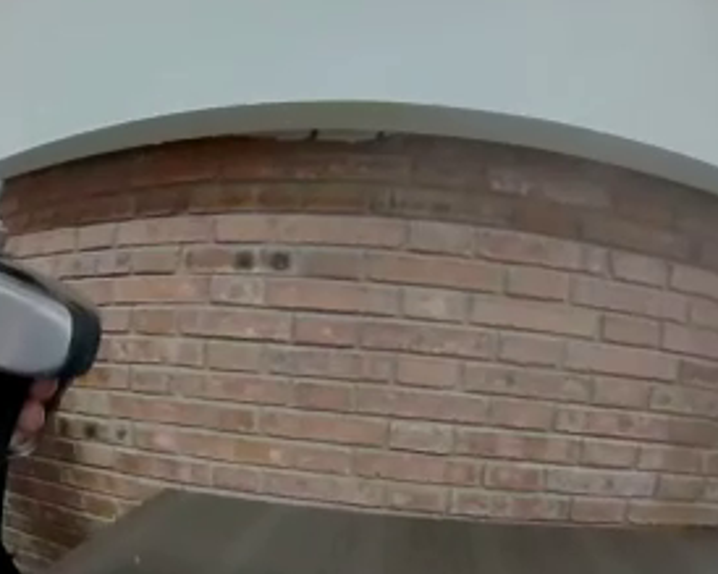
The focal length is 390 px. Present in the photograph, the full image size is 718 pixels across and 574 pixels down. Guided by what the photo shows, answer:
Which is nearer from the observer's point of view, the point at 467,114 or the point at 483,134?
the point at 467,114

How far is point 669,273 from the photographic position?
24.15 inches

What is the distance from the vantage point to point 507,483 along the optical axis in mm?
619

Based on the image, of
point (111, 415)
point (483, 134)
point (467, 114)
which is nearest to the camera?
point (467, 114)

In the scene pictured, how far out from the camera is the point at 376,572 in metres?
0.463

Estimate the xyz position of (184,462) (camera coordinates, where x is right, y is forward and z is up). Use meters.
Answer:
(-0.375, 0.755, -0.335)

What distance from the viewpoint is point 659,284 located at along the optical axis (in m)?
0.615

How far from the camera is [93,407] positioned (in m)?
0.820

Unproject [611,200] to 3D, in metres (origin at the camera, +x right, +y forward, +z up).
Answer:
(0.443, 0.653, 0.185)

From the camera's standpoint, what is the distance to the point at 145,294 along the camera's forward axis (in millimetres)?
817

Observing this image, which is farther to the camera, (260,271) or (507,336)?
(260,271)

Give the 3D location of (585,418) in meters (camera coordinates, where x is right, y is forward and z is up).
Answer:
(0.408, 0.608, -0.219)

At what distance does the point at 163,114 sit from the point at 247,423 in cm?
56.8

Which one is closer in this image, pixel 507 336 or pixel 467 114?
pixel 467 114

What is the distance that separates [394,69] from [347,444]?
24.59 inches

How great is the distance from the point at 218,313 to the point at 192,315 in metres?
0.059

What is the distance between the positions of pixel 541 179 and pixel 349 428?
1.864 feet

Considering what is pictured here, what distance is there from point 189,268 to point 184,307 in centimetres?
7.6

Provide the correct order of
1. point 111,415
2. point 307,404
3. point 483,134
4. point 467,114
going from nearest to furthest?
1. point 467,114
2. point 483,134
3. point 307,404
4. point 111,415

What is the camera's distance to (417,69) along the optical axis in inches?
23.86

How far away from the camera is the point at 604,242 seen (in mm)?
647

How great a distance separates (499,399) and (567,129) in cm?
45.8

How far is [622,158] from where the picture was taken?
592 millimetres
